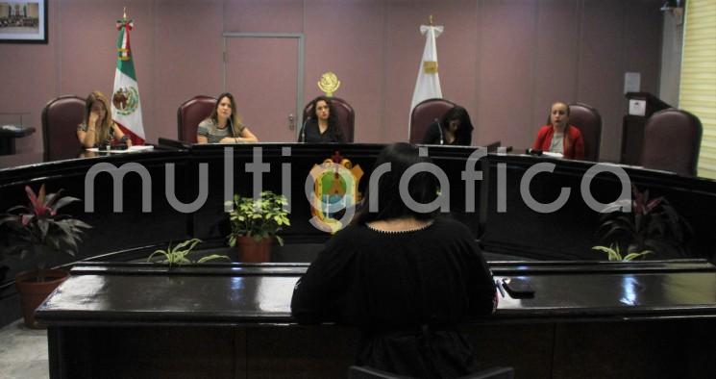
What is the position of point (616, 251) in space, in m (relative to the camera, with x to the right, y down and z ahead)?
(1.47, 0.35, 4.40)

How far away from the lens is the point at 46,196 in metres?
4.08

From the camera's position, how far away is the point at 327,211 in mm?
5234

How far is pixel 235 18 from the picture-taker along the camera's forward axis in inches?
325

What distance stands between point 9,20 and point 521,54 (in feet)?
17.9

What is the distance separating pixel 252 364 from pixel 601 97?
7105 millimetres

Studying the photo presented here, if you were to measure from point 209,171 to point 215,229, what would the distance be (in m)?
0.39

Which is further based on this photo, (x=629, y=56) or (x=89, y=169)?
(x=629, y=56)

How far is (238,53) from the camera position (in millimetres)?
8312

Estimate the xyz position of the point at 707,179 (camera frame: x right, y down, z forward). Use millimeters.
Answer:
(1815, -52, 4012)

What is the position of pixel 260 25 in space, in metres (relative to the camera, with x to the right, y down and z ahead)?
(-1.04, -1.76, 8.28)

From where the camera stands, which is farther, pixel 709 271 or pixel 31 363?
pixel 31 363

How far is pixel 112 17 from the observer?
8188 millimetres

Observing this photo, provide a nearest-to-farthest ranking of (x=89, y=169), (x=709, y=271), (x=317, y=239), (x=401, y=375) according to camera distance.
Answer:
(x=401, y=375), (x=709, y=271), (x=89, y=169), (x=317, y=239)

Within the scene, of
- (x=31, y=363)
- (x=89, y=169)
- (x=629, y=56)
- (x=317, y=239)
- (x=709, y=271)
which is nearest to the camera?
(x=709, y=271)

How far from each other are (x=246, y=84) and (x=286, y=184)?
3332mm

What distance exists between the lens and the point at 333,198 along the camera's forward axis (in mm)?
5246

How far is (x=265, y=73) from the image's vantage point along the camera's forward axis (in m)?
8.34

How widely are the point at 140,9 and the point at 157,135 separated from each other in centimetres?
134

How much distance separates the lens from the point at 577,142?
224 inches

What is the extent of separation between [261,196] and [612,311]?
323 centimetres

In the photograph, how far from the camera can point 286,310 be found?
2150mm

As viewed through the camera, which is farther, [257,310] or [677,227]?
[677,227]
